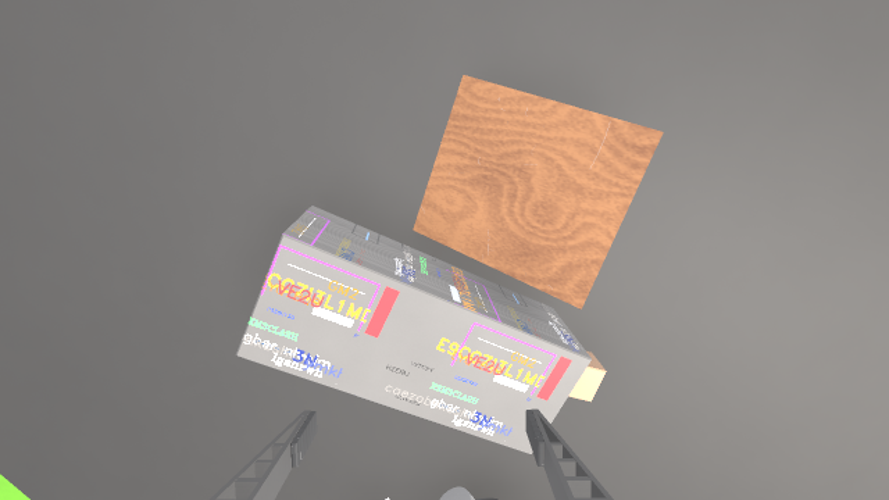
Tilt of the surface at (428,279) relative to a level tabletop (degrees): 90 degrees
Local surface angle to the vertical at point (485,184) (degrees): 57 degrees
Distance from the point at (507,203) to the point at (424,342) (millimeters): 88 millimetres
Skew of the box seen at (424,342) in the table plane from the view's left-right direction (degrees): 26 degrees
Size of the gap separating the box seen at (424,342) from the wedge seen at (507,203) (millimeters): 11 millimetres
